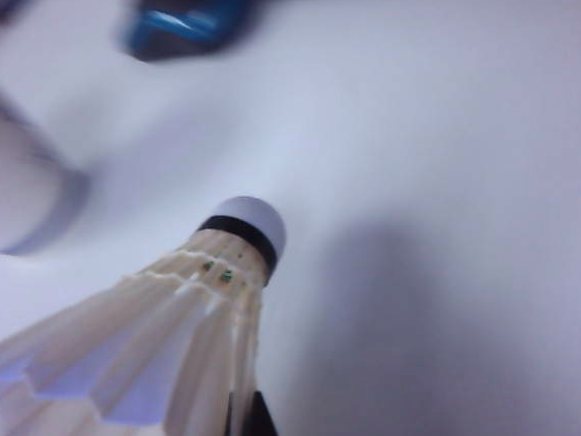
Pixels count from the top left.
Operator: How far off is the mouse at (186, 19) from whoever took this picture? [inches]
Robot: 10.3 inches
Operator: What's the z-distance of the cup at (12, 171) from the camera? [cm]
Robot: 20.1 centimeters
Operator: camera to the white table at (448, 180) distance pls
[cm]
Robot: 16.6 centimeters
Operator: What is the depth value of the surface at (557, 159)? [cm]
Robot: 15.3 centimeters
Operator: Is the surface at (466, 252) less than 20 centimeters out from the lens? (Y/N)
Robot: Y
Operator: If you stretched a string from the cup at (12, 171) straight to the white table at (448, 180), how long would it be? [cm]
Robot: 18.0 centimeters
